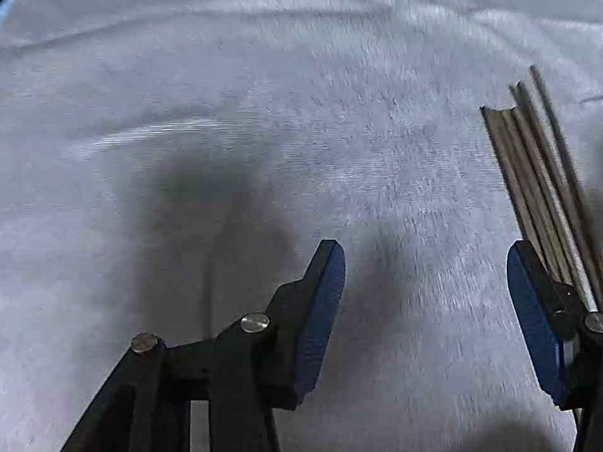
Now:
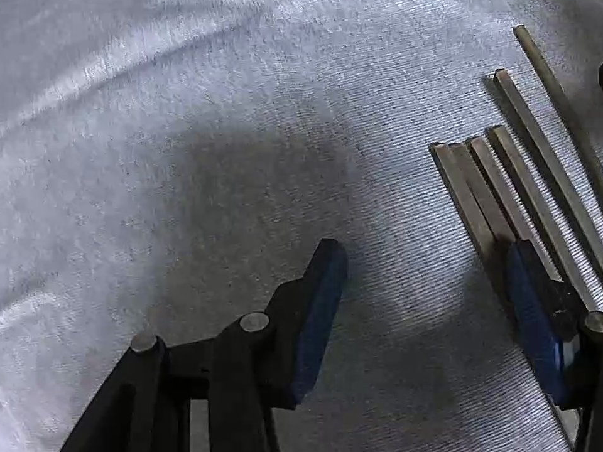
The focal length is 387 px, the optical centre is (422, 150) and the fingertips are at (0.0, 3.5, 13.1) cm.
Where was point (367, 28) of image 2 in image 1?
[451, 41]
